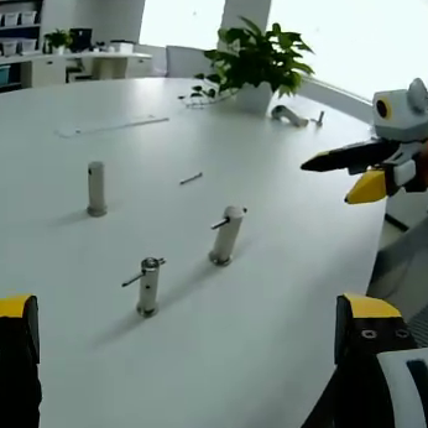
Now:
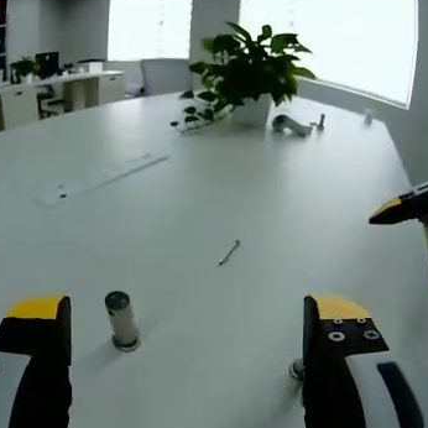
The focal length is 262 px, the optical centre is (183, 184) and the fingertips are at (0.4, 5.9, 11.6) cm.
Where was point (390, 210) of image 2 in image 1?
[319, 159]
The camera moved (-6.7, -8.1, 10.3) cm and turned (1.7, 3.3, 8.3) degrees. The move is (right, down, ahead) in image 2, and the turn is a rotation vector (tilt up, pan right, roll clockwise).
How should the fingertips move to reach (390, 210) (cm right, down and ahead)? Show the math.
Match in image 1: (319, 159)
Lens distortion: too large to triangulate
Depth by eye ≈ 23.1 cm
Right of the camera ≈ 23.8 cm
Down from the camera ≈ 3.0 cm
Offset = (right, down, depth) - fingertips = (23.8, 3.0, 23.1) - (0.4, 5.9, 11.6) = (23.4, -2.9, 11.5) cm
Between the fingers? no
